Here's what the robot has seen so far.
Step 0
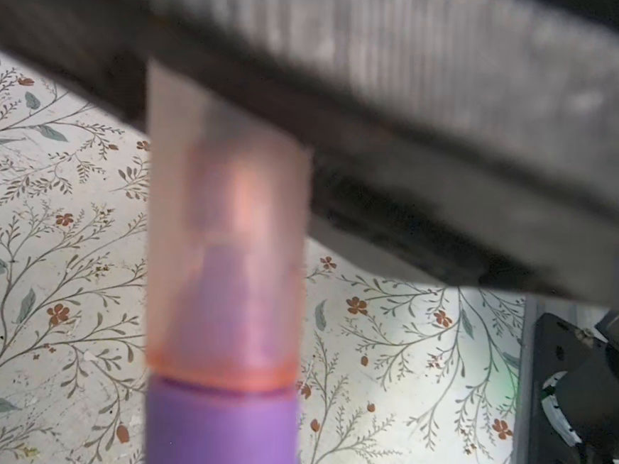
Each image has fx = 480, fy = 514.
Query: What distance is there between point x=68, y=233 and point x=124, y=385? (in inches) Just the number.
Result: 5.3
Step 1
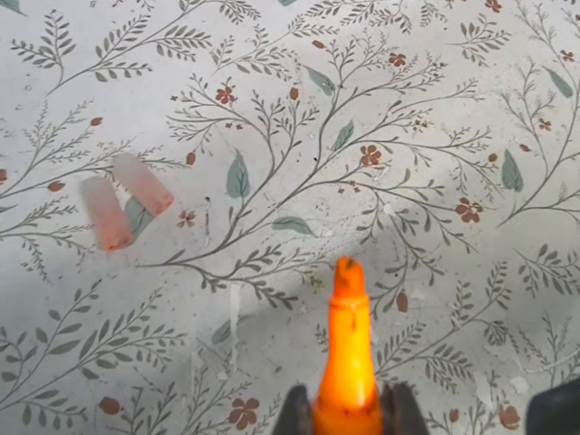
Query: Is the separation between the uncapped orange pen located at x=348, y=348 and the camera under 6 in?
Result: yes
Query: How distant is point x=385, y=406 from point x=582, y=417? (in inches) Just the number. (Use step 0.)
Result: 5.2
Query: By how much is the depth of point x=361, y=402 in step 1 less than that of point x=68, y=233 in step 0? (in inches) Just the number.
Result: 10.2
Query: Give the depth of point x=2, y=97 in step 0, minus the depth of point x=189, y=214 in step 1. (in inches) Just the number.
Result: 5.6
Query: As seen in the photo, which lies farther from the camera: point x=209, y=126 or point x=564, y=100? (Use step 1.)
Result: point x=564, y=100
